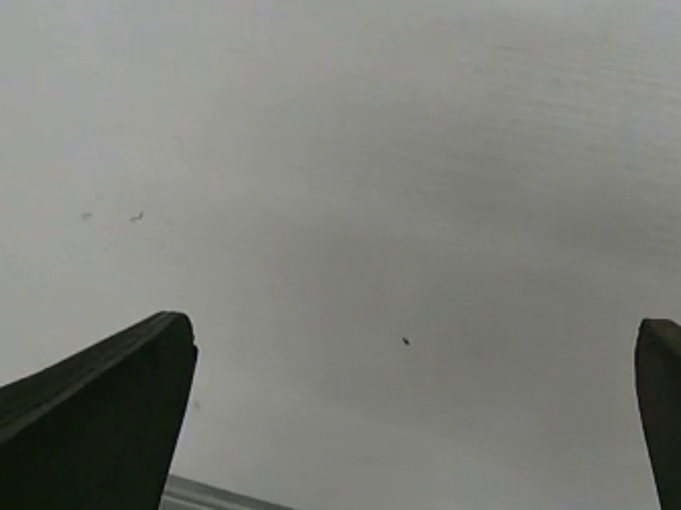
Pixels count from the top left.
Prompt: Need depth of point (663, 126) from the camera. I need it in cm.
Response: 28.4 cm

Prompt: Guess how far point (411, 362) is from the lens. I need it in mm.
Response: 356 mm

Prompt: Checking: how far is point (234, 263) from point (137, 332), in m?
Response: 0.230 m

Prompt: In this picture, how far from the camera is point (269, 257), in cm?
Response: 36.0 cm

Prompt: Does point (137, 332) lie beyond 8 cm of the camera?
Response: yes

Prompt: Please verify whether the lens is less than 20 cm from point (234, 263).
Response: no

